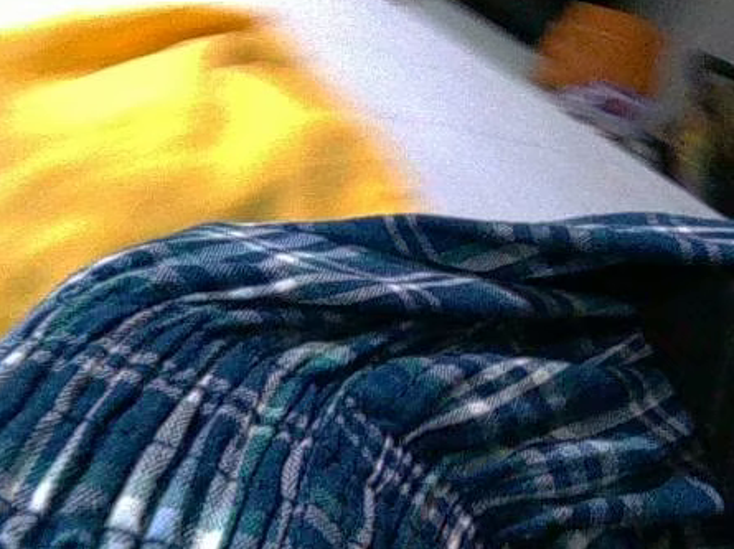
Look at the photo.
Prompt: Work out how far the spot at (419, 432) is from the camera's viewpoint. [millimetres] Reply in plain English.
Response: About 82 mm from the camera.

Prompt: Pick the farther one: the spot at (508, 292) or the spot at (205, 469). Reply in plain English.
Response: That would be the spot at (508, 292).

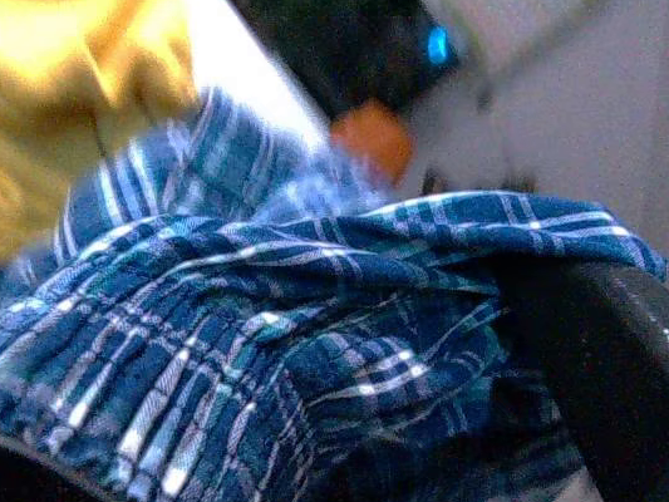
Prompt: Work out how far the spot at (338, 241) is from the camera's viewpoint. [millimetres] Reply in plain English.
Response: About 87 mm from the camera.

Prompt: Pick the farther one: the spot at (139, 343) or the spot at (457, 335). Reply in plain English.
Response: That would be the spot at (457, 335).

